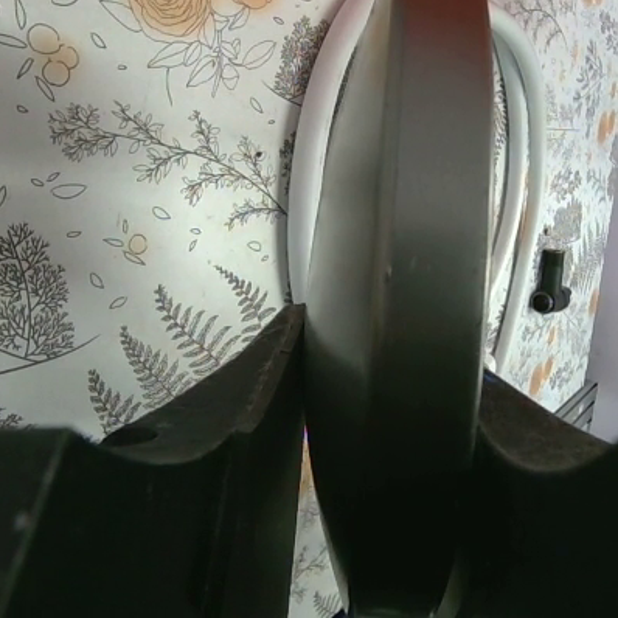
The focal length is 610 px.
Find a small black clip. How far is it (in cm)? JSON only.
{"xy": [548, 298], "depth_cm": 58.6}
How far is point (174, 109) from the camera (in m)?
0.218
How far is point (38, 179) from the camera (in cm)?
18.2
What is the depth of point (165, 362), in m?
0.233
